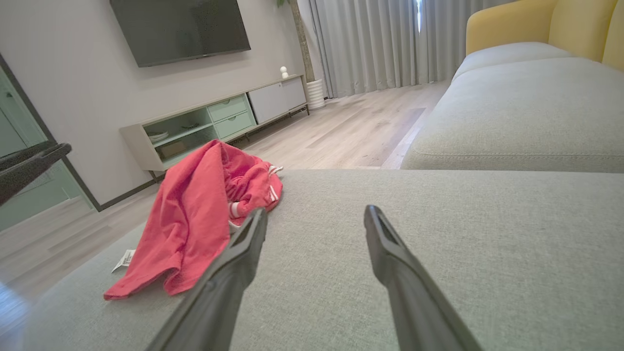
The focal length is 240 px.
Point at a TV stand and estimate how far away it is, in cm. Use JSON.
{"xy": [214, 121], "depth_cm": 204.7}
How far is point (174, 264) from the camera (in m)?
0.259
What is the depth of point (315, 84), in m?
3.152
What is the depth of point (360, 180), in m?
0.391
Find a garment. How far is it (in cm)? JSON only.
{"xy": [200, 215], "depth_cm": 30.2}
